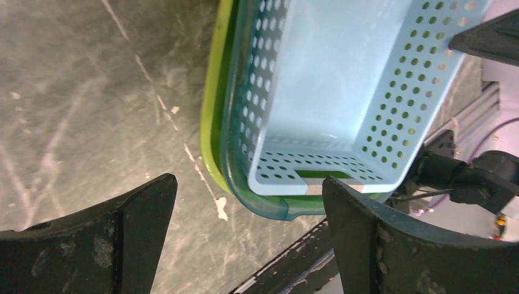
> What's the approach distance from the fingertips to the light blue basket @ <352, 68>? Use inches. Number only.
7.7
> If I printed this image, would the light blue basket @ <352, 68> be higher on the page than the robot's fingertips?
yes
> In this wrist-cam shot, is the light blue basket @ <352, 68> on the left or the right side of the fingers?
right
